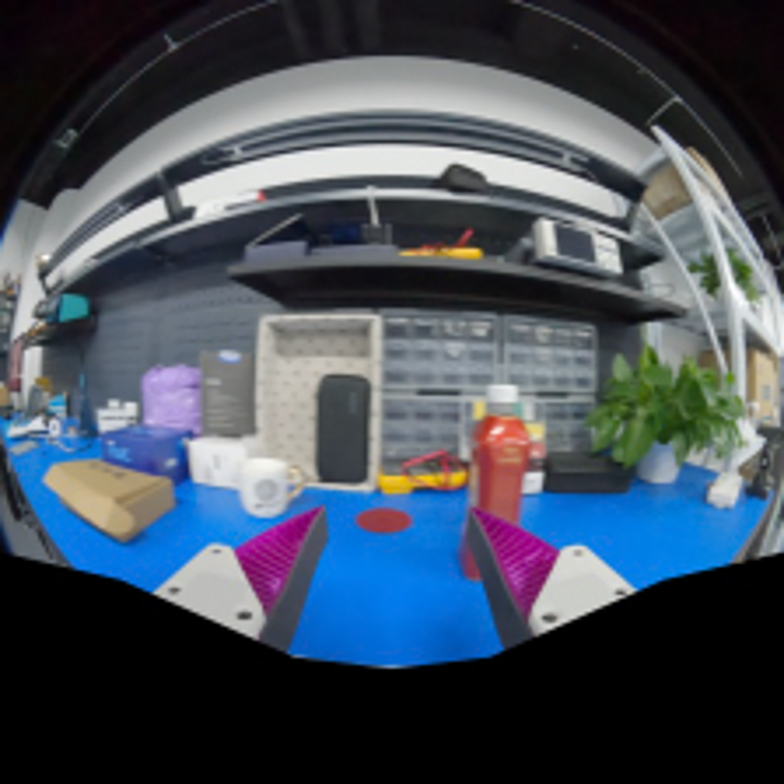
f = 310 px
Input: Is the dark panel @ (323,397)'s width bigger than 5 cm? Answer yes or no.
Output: Yes.
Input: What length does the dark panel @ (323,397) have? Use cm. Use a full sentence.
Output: The object referred to as the dark panel @ (323,397) is roughly 21.6 cm long.
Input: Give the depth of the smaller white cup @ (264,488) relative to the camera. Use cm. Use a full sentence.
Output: Relative to the camera, the smaller white cup @ (264,488) sits at a depth of 42.5 cm.
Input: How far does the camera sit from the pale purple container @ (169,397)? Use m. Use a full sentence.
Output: The depth of the pale purple container @ (169,397) is 0.611 m.
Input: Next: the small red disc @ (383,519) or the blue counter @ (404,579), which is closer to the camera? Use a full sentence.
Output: Of the small red disc @ (383,519) and the blue counter @ (404,579), the shallower in depth is the blue counter.
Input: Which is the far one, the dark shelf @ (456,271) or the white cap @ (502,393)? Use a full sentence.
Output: Of the dark shelf @ (456,271) and the white cap @ (502,393), the more distant from the viewpoint is the dark shelf.
